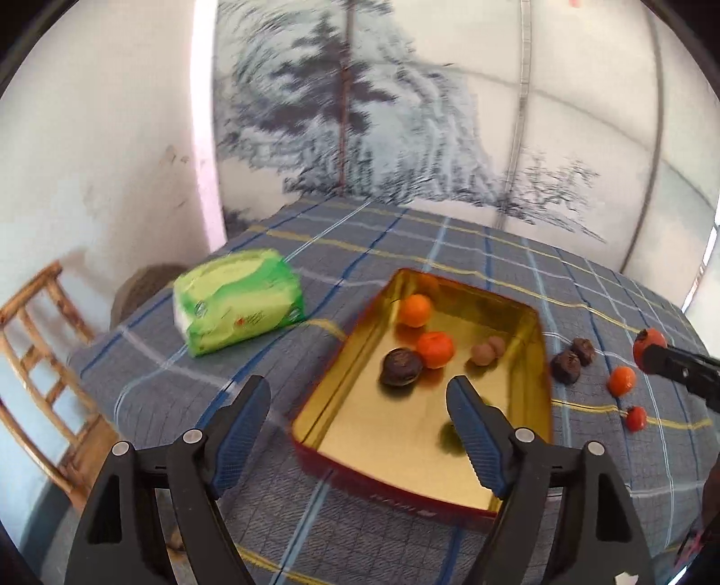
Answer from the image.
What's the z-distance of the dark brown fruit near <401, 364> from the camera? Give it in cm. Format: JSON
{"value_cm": 23.7}
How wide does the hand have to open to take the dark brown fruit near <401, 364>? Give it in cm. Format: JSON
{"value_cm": 3.5}
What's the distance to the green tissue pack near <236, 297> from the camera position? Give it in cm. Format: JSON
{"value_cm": 25.4}
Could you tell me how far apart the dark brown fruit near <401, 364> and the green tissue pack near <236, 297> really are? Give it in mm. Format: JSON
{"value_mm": 169}
